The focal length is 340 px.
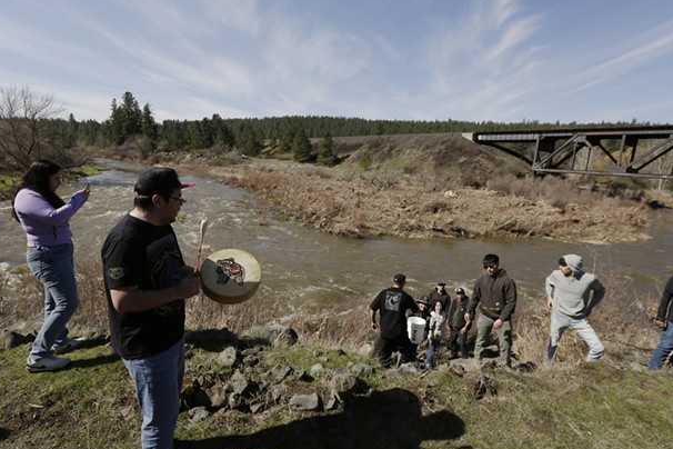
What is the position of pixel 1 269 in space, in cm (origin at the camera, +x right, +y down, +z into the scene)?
(-1000, 134, 996)

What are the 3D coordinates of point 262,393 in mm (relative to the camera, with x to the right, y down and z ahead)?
(-740, 1691, 3391)

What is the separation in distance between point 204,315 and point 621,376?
634cm

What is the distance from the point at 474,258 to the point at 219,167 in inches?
1583

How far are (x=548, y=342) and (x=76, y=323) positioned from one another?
26.4 feet

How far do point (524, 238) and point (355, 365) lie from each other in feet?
60.1

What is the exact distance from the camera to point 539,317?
25.2 ft

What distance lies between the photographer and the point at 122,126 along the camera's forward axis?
235ft

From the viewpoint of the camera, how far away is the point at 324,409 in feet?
10.9

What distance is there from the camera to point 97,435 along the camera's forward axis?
111 inches

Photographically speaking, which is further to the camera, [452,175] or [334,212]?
[452,175]

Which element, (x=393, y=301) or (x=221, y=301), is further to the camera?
(x=393, y=301)

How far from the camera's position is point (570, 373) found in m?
4.24

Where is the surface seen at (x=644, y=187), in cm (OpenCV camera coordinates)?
(3379, -411, 3769)

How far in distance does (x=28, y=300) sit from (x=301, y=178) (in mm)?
26368

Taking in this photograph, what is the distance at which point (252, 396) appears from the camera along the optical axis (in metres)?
3.35

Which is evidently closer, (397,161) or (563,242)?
(563,242)

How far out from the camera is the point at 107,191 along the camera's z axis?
25.7 m

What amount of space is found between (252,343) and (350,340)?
2299 millimetres

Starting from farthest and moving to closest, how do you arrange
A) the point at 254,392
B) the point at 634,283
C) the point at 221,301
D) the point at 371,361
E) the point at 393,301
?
1. the point at 634,283
2. the point at 393,301
3. the point at 371,361
4. the point at 254,392
5. the point at 221,301

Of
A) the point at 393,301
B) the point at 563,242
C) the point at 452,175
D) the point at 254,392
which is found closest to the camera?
the point at 254,392

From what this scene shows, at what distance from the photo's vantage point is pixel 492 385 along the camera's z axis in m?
3.83

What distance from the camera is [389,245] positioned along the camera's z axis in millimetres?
16886
